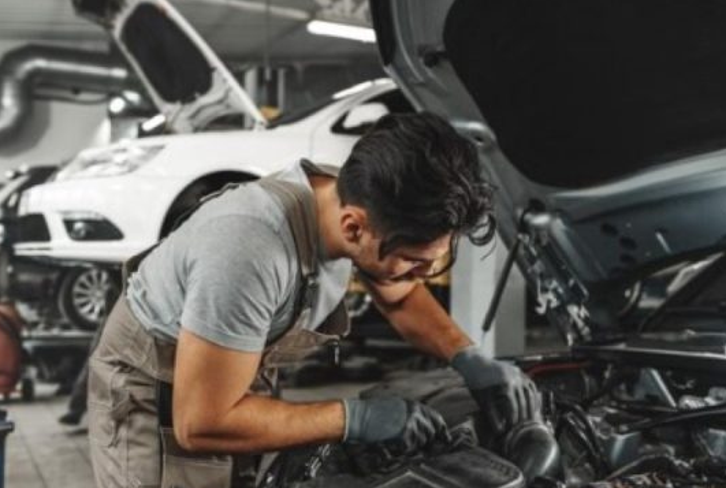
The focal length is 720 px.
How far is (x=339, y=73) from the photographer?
11203mm

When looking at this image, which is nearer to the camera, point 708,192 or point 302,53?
point 708,192

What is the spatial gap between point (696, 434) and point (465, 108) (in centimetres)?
88

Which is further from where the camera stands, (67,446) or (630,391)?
(67,446)

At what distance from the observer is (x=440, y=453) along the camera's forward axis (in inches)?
47.7

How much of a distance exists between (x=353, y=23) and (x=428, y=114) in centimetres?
596

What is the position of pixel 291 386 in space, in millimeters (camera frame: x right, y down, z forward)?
(-566, 1126, 5690)

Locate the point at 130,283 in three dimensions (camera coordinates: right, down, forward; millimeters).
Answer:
(-455, 78, 1389)

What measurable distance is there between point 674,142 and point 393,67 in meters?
0.63

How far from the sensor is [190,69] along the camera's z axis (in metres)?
4.42

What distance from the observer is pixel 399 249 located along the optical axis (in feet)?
3.84

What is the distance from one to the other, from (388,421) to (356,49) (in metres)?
10.4

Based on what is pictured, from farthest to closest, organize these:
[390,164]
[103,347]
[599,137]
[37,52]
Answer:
[37,52] → [599,137] → [103,347] → [390,164]

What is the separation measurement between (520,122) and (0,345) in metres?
4.59

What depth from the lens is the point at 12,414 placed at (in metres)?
4.98

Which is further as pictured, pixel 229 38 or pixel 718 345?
pixel 229 38

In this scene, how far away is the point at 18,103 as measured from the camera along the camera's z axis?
32.8ft

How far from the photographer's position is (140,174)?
3.78 meters

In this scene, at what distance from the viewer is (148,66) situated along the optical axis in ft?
15.3

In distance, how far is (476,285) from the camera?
4905mm

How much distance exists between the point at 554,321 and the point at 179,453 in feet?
3.94

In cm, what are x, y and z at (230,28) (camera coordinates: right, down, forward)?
(-183, -297, 991)

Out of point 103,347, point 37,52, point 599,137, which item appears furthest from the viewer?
point 37,52
